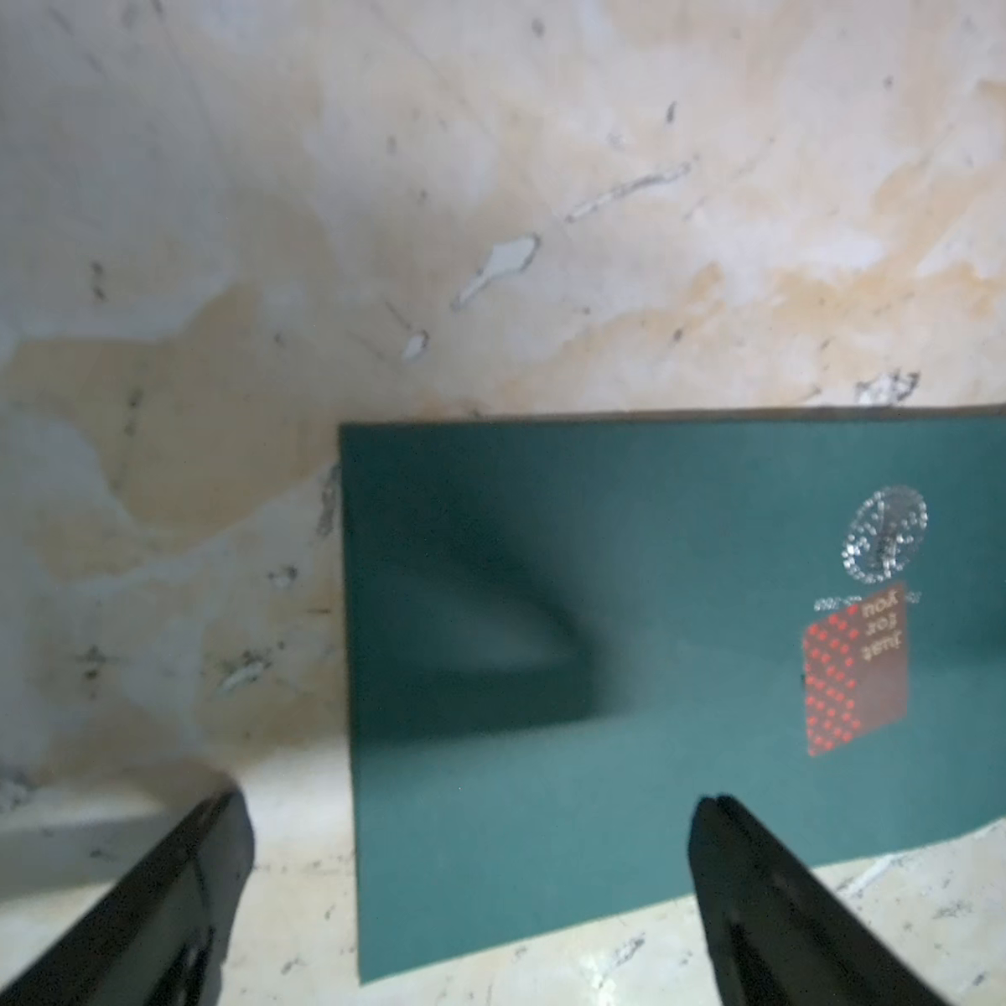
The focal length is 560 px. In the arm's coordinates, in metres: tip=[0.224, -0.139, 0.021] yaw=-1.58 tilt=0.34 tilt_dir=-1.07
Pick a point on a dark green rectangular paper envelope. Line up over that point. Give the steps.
Dark green rectangular paper envelope: at (591, 571)
Spot straight below the gripper: (463, 774)
Offset right in the picture ≈ 0.024 m
Offset up in the picture ≈ 0.036 m
Picture right, in the arm's axes = (cos(yaw), sin(yaw)) = (cos(-1.58), sin(-1.58)) = (-0.009, -1.000)
Picture up, in the arm's axes = (-sin(yaw), cos(yaw)) = (1.000, -0.009)
Move = offset right × picture right + offset up × picture up = 0.024 × (-0.009, -1.000) + 0.036 × (1.000, -0.009) = (0.036, -0.024) m
Target = tip + move = (0.224, -0.139) + (0.036, -0.024) = (0.260, -0.163) m
Length of the move = √(0.036² + (-0.024)²) = 0.043 m
Lined up to begin with (within 0.02 m)? 0.043 ≥ 0.02, so no
